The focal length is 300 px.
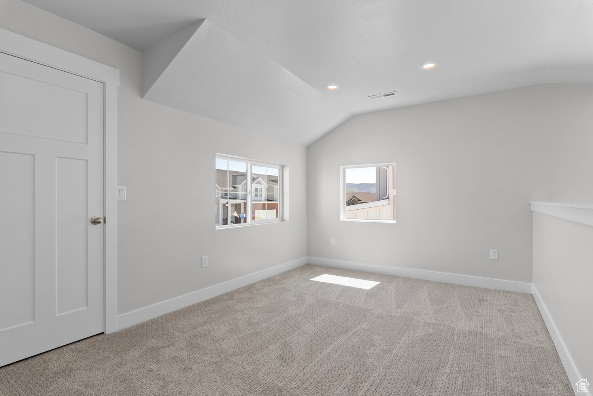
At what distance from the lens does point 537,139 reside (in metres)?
3.50

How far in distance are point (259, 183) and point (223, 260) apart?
1.26 metres

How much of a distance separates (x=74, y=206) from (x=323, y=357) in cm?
218

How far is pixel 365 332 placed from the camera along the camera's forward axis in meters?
2.52

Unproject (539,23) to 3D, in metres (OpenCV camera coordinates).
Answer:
(1.79, -1.29, 2.24)

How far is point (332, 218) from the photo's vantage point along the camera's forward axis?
4.95 meters

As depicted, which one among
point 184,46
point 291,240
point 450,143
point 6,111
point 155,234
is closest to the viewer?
point 6,111

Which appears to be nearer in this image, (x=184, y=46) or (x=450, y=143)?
(x=184, y=46)

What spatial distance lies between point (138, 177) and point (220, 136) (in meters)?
1.11

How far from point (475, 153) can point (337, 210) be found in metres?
2.08

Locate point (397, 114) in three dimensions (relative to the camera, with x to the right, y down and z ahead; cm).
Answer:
(145, -120, 436)

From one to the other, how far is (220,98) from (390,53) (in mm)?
1715

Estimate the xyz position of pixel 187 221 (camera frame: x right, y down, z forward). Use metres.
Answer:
(-1.14, 0.24, 3.16)

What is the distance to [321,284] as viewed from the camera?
3.90 meters

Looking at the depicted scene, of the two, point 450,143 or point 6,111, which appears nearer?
point 6,111

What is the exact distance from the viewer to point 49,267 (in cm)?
220

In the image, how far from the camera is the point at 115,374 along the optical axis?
1.92 m

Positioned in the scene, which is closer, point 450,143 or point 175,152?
point 175,152

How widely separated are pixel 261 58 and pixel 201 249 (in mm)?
2058

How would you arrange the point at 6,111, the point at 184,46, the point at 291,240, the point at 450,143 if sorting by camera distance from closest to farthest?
the point at 6,111
the point at 184,46
the point at 450,143
the point at 291,240

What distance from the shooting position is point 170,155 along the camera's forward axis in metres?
2.99

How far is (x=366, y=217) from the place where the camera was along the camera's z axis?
4863 mm

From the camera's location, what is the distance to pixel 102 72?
2.46 meters
